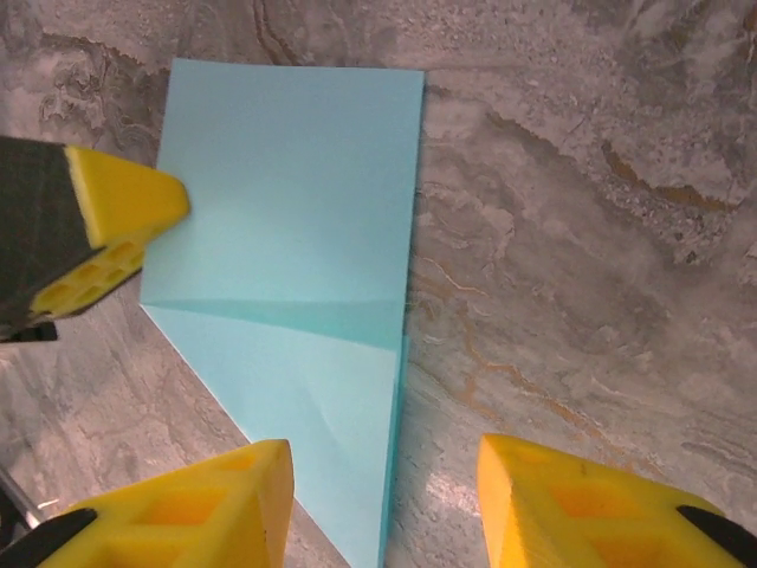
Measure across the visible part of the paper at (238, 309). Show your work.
True size ≈ 10.1 cm
Endpoints: (143, 303), (402, 320)
Apparent size = sqrt((402 - 143)^2 + (320 - 303)^2) = 260 px
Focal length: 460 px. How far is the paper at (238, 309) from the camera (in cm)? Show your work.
Depth = focal length * true size / apparent size = 460 * 10.1 / 260 = 17.9 cm
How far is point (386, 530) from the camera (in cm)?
17.5
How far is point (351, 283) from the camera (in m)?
0.180
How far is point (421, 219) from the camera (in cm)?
17.5
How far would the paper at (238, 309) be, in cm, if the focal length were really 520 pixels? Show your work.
Depth = focal length * true size / apparent size = 520 * 10.1 / 260 = 20.2 cm
